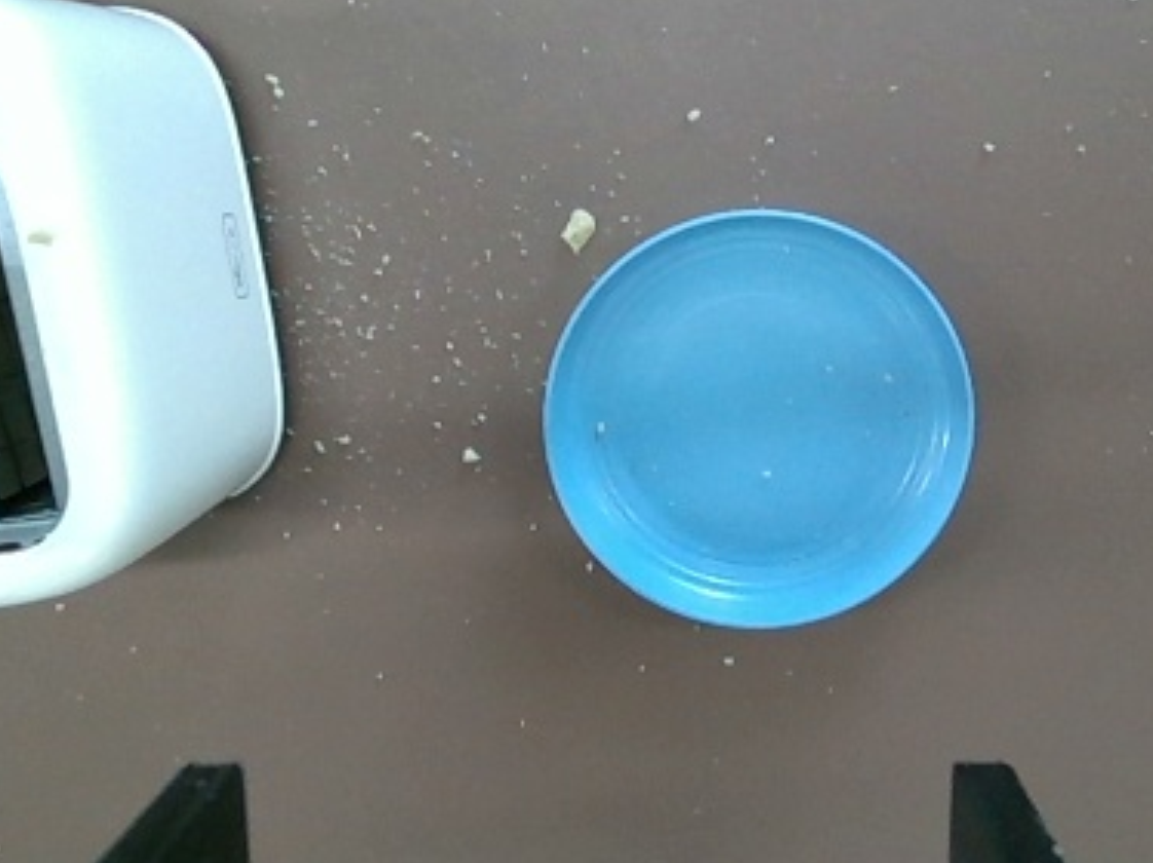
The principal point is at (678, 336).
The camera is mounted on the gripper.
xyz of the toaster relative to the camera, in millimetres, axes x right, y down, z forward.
[-217, -62, 400]
